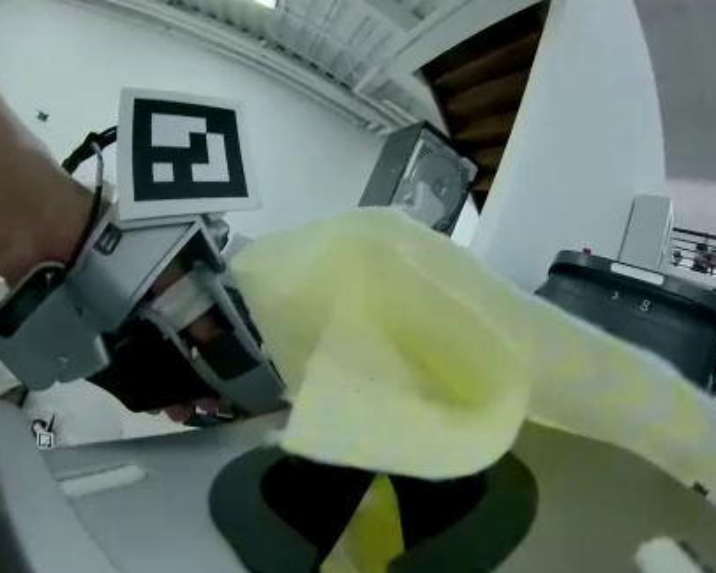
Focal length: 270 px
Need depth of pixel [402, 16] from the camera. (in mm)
1397 millimetres
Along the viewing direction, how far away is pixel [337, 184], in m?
3.160 metres
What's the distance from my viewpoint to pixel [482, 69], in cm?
148.3 centimetres
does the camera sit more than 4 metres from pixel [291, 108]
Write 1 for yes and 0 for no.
0
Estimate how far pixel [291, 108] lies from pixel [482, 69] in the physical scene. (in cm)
220.7 centimetres
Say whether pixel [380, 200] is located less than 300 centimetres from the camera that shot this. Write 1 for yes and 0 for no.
1
